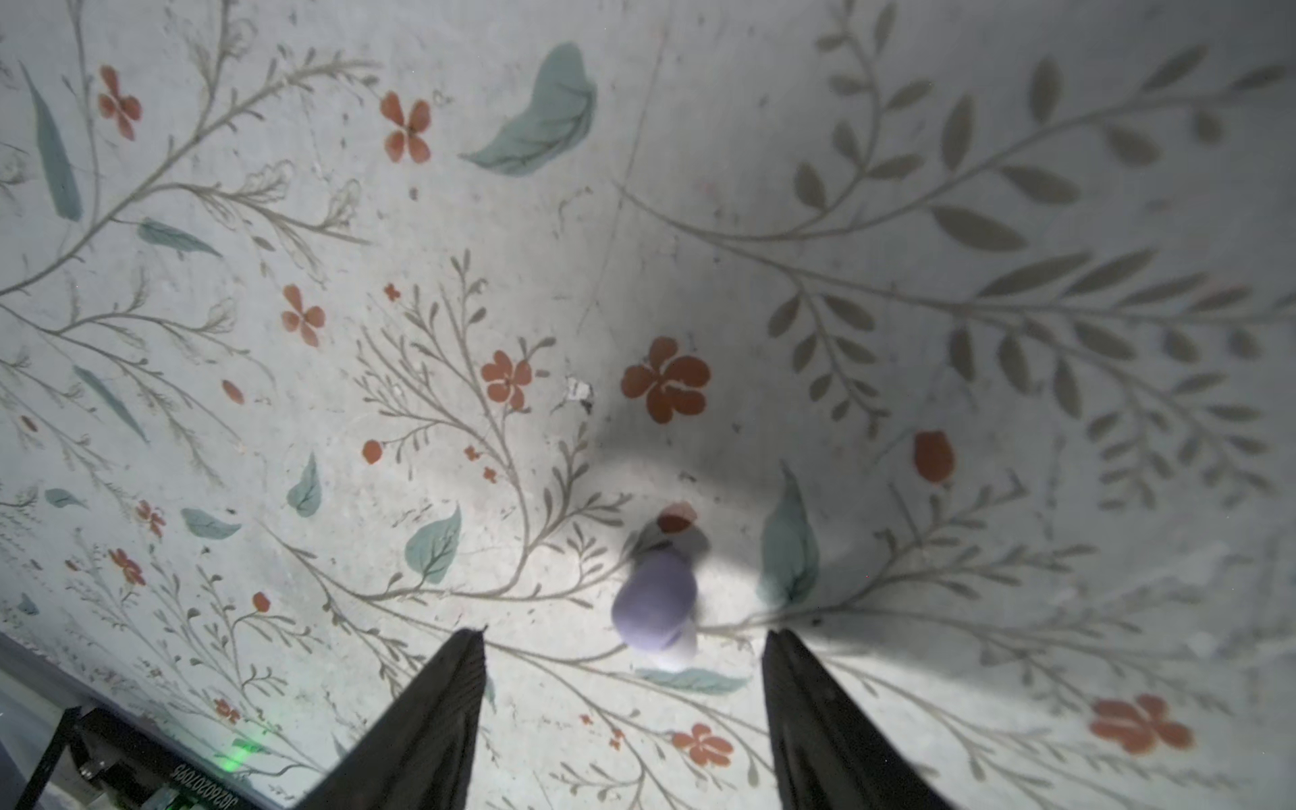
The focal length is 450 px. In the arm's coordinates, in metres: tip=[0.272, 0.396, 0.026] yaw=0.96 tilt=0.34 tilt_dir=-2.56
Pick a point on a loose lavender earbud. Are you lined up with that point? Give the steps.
Loose lavender earbud: pixel (653, 606)
Where the gripper would land: (640, 632)
Error right in the image ≈ 0.003 m
Error up in the image ≈ 0.006 m
Image right, in the arm's axes = (cos(yaw), sin(yaw)) = (cos(0.96), sin(0.96)) = (0.574, 0.819)
Image up, in the arm's axes = (-sin(yaw), cos(yaw)) = (-0.819, 0.574)
Move = error right × image right + error up × image up = 0.003 × (0.574, 0.819) + 0.006 × (-0.819, 0.574) = (-0.003, 0.006) m
Target = tip + move = (0.272, 0.396) + (-0.003, 0.006) = (0.269, 0.402) m
Length of the move = √((-0.003)² + 0.006²) = 0.007 m
Lined up (within 0.02 m)? 0.007 < 0.02, so yes
